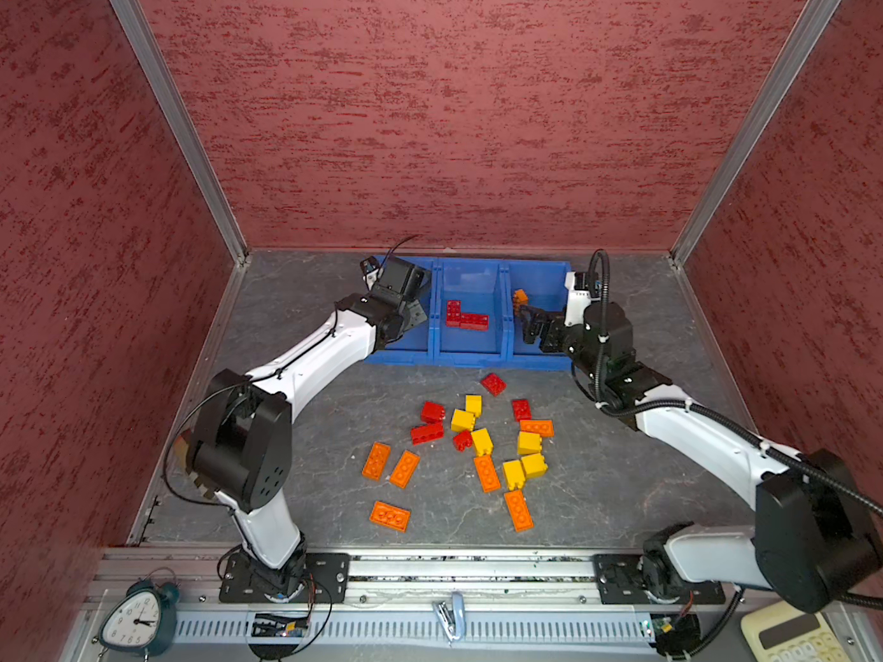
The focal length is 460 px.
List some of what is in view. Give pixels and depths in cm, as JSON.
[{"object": "yellow brick", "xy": [513, 470], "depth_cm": 85.1}, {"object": "orange brick", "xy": [381, 513], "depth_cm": 81.9}, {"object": "yellow brick below", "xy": [484, 444], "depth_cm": 88.6}, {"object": "orange brick", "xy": [491, 482], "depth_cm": 85.8}, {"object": "green alarm clock", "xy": [148, 606], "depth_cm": 70.0}, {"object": "yellow brick", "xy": [534, 465], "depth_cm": 85.6}]
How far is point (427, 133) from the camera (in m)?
0.992
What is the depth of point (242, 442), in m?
0.494
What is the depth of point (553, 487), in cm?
86.0
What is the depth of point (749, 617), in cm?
71.4
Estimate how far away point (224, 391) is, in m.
0.460
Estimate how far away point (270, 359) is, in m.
1.035
